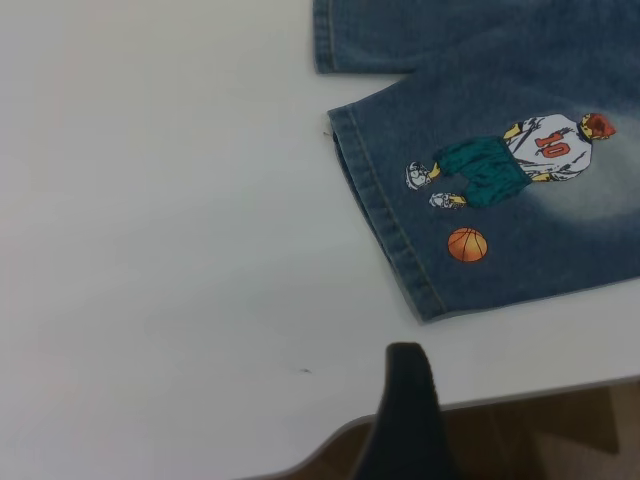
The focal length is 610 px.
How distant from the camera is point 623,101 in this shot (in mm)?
460

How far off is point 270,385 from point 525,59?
0.315 m

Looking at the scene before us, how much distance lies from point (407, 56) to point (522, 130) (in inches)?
4.36

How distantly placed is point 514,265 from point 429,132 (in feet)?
0.397

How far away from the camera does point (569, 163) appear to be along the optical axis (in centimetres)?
43.9

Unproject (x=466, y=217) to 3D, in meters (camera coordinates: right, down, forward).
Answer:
(0.096, -0.020, 0.421)

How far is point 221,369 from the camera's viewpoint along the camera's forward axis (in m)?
0.382

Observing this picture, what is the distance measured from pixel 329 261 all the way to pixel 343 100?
14.3cm

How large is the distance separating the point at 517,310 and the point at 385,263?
0.292 feet

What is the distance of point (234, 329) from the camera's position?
0.394 metres

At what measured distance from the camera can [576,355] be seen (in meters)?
0.373

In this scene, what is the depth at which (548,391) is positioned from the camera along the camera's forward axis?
0.365 metres

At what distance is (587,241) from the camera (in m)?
0.409

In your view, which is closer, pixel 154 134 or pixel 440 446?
pixel 440 446

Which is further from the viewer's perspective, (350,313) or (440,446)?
(350,313)

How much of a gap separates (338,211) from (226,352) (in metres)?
0.125

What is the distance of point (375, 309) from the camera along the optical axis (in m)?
0.395

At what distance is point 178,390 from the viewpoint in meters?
0.377

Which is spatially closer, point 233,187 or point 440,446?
point 440,446

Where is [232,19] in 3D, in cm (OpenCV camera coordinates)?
(-8.2, -19.7, 53.6)

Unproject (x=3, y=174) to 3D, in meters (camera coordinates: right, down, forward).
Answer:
(-0.243, -0.054, 0.466)
